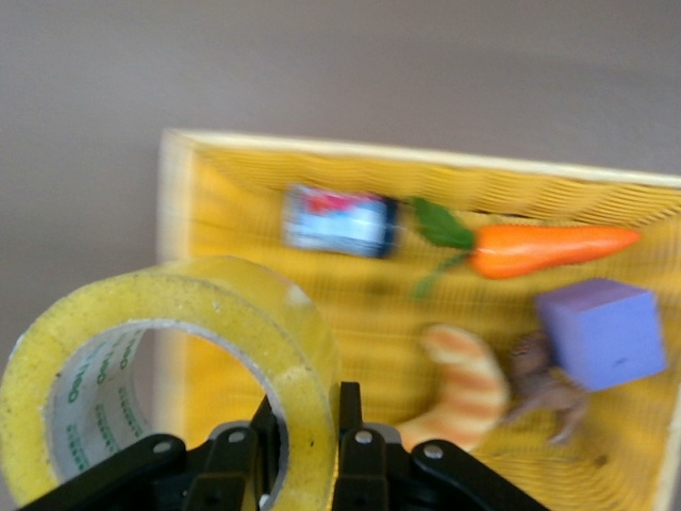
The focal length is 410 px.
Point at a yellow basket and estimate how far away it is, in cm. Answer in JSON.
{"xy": [223, 181], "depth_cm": 30.0}
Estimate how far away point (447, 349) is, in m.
0.331
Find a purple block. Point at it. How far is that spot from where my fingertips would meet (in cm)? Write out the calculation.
Where the fingertips would meet: at (315, 407), depth ≈ 16.4 cm
Purple block: at (601, 324), depth ≈ 29.5 cm
Ahead = object depth - fingertip depth = 29.5 - 16.4 = 13.1 cm
Right of the fingertips ≈ 19.8 cm
Down from the fingertips ≈ -1.1 cm
Straight-line distance = sqrt(ahead^2 + right^2 + down^2) = sqrt(13.1^2 + 19.8^2 + (-1.1)^2) = 23.8 cm
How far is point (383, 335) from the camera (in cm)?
35.4
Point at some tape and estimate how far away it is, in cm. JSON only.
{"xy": [69, 409], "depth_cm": 13.3}
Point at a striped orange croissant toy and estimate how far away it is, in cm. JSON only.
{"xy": [471, 401], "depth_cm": 32.9}
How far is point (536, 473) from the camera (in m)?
0.366
